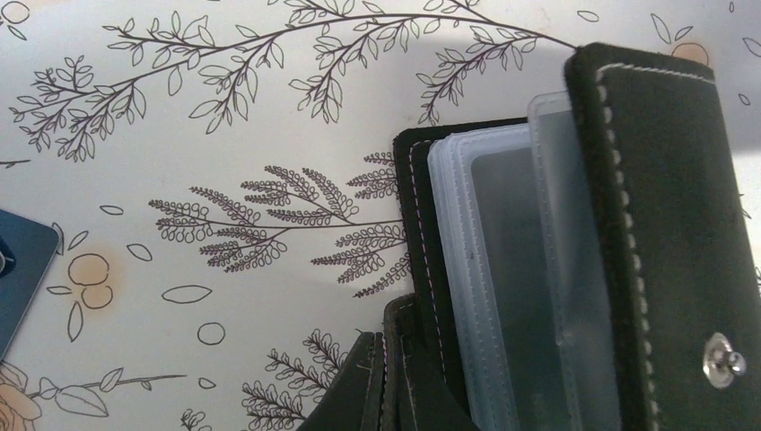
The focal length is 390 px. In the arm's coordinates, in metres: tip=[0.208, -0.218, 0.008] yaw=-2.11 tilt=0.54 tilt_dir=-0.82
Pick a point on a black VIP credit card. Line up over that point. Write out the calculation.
Black VIP credit card: pixel (27, 237)
Spot straight below the gripper: (389, 355)
Offset right in the picture ≈ -0.084 m
Offset up in the picture ≈ 0.030 m
Picture right, in the arm's axes = (cos(yaw), sin(yaw)) = (cos(-2.11), sin(-2.11)) = (-0.513, -0.858)
Picture up, in the arm's axes = (-sin(yaw), cos(yaw)) = (0.858, -0.513)
Move = offset right × picture right + offset up × picture up = -0.084 × (-0.513, -0.858) + 0.030 × (0.858, -0.513) = (0.069, 0.057) m
Goal = tip + move = (0.208, -0.218) + (0.069, 0.057) = (0.277, -0.161) m
Length of the move = √(0.069² + 0.057²) = 0.089 m
Lined up before the move (within 0.02 m)? 0.089 ≥ 0.02, so no
